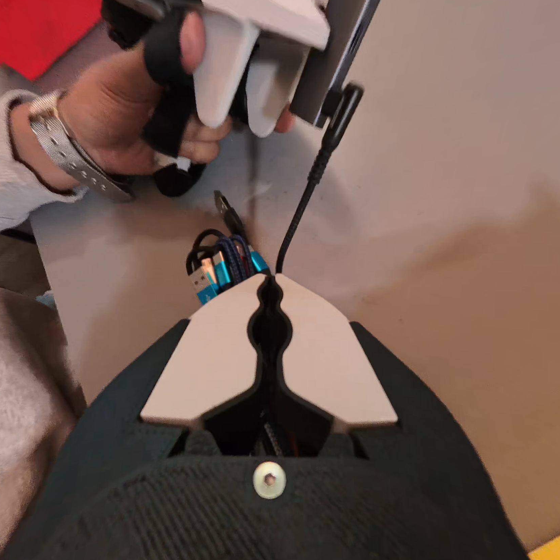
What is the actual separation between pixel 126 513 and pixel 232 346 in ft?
0.151

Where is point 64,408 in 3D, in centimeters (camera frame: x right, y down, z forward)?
(-18.4, 11.0, 21.9)

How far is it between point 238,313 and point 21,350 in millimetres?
238

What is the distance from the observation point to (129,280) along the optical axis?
216 mm

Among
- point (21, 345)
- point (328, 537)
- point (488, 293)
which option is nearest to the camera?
point (328, 537)

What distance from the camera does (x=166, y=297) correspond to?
0.675 ft

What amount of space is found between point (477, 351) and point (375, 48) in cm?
22.2

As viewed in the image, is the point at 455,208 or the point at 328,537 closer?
the point at 328,537

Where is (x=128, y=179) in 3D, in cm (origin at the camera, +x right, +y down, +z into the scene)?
(-13.1, -8.5, 23.4)

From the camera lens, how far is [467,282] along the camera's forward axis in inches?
6.51

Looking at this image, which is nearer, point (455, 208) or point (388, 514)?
point (388, 514)

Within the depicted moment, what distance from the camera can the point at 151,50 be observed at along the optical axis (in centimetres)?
13.4

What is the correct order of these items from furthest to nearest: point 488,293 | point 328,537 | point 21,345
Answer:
point 21,345 → point 488,293 → point 328,537

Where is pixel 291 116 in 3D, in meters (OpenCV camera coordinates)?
(0.006, -0.095, 0.165)

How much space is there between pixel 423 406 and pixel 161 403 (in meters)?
0.066

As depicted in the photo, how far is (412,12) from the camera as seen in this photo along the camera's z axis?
211 millimetres

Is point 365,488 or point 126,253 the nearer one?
point 365,488

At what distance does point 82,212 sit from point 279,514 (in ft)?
0.933

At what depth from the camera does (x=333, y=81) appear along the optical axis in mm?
118

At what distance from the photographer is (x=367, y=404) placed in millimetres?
68

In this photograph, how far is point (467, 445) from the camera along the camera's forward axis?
60 mm

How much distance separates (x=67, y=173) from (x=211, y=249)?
0.401 feet

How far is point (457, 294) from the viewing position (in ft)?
0.541
